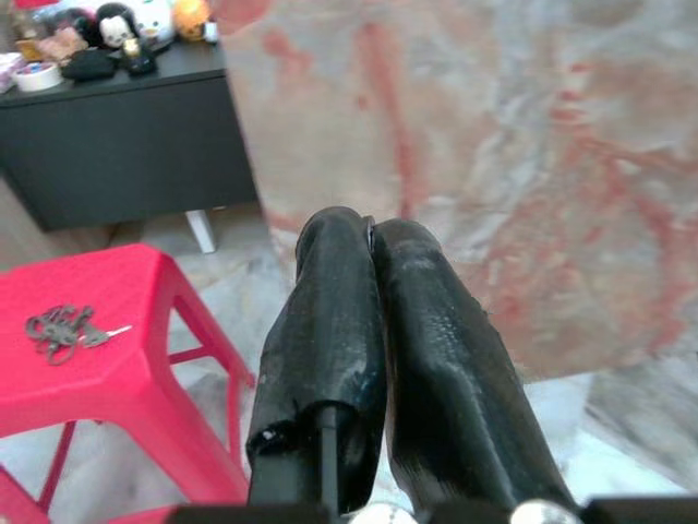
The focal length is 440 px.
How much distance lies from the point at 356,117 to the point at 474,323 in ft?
1.133

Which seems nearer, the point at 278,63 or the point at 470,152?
the point at 278,63

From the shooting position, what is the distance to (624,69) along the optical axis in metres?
0.389

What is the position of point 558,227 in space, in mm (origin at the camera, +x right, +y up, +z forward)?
(232, 31, 475)

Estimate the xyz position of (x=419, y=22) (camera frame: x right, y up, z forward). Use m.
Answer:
(0.059, 0.185, 0.348)

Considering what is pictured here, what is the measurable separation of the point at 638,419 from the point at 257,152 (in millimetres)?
915

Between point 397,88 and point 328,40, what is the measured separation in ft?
0.226

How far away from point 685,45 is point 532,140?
0.146m

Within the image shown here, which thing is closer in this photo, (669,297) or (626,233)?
(626,233)

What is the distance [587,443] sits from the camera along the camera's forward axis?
840mm

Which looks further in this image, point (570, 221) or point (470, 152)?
point (570, 221)

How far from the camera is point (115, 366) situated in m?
0.519

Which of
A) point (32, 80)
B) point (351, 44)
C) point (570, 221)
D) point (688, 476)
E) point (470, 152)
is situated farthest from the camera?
point (32, 80)

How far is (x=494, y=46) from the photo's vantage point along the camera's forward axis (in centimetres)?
36.5

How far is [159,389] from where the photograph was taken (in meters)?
0.553

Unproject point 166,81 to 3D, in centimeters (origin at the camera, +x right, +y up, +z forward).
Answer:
(-37.7, 37.1, 93.4)

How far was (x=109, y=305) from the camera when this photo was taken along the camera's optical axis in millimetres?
616

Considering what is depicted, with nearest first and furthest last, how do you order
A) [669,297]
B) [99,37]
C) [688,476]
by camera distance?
1. [669,297]
2. [688,476]
3. [99,37]

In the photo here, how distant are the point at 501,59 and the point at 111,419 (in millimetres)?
554

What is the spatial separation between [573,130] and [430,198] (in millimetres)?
148

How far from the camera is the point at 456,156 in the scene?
41.4 centimetres

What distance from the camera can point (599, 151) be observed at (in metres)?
0.430

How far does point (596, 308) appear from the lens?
0.552 meters
